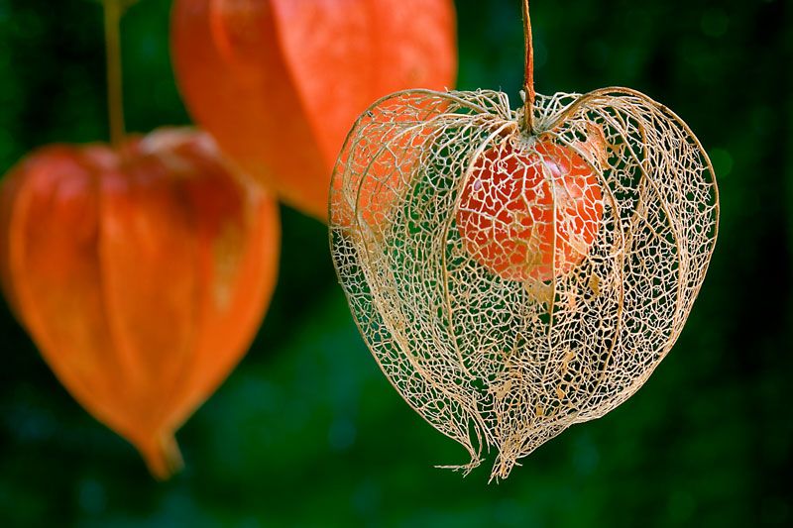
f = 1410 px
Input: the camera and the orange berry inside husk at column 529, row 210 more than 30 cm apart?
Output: No.
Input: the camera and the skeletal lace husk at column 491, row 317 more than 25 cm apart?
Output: No.
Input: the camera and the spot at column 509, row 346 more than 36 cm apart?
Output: No.
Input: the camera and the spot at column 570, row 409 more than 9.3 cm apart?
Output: Yes.
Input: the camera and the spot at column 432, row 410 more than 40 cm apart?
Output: No.
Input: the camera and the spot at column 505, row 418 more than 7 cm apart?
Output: Yes.
